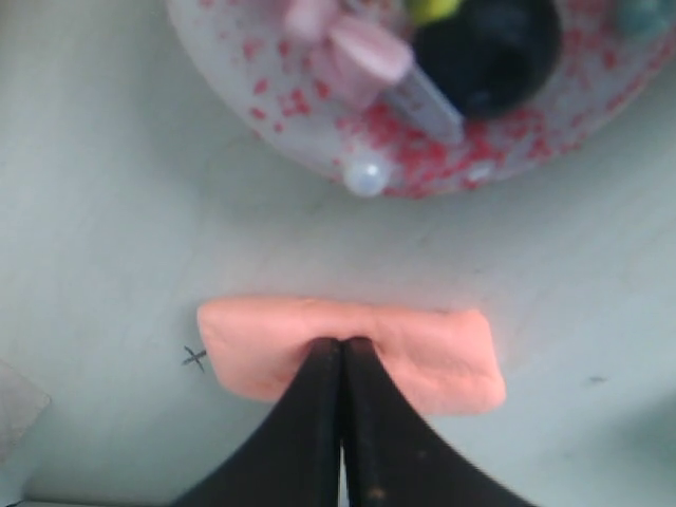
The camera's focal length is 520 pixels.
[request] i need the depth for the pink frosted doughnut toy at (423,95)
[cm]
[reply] ~5.9 cm
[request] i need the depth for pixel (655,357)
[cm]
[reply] ~12.5 cm
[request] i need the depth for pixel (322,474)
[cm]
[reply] ~6.7 cm
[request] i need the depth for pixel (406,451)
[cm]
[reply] ~7.4 cm
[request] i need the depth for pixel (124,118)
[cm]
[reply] ~11.6 cm
